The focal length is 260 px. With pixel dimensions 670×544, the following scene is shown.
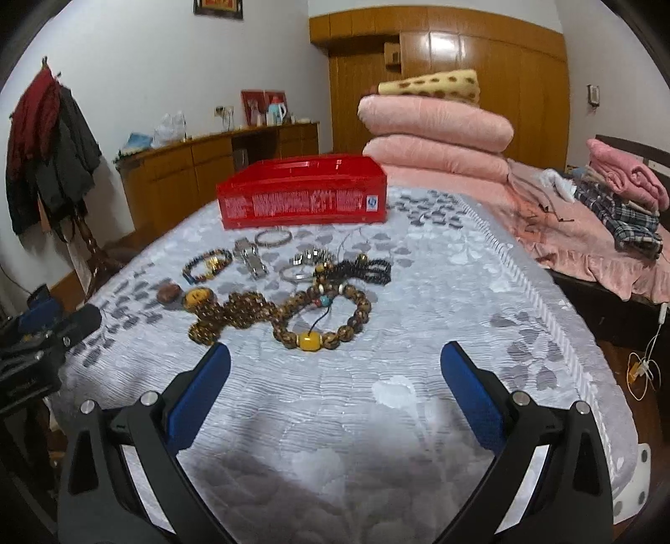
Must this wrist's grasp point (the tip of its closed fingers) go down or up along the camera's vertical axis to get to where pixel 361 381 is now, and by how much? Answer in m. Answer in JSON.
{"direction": "down", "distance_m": 0.029}

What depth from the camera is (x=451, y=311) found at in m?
0.197

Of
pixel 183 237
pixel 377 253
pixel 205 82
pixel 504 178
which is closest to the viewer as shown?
pixel 377 253

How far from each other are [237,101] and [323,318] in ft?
8.913

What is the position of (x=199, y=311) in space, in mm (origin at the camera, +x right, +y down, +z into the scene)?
(-117, 32, 197)

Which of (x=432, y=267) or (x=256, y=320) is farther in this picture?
(x=432, y=267)

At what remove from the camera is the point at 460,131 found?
791 mm

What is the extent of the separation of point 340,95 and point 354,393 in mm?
4334

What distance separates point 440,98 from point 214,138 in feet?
4.920

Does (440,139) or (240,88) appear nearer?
(440,139)

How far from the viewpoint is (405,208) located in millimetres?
404

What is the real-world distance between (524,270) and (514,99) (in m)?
3.400

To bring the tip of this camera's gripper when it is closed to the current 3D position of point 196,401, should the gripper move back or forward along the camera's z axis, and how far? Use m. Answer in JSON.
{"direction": "back", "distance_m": 0.058}

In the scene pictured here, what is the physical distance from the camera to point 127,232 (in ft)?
4.781

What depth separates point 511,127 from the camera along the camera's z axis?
27.87 inches

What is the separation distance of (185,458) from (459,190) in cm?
92.0

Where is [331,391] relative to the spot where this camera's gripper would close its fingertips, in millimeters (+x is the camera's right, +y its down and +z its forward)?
(-4, 33, 13)

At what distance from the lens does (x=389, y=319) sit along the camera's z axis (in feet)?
0.640

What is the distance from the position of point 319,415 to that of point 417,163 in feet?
3.342

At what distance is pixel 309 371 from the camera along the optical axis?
15.7 cm

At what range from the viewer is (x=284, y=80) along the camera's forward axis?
2465 millimetres

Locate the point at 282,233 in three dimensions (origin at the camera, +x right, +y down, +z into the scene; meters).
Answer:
(-0.071, -0.055, 0.336)

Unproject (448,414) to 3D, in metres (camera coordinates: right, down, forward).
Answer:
(0.064, 0.079, 0.120)

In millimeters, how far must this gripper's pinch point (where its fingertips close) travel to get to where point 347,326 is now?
49

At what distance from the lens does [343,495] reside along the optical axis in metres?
0.086

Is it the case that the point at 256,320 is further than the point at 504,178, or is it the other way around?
the point at 504,178

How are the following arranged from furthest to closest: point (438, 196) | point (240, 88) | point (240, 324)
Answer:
point (240, 88)
point (438, 196)
point (240, 324)
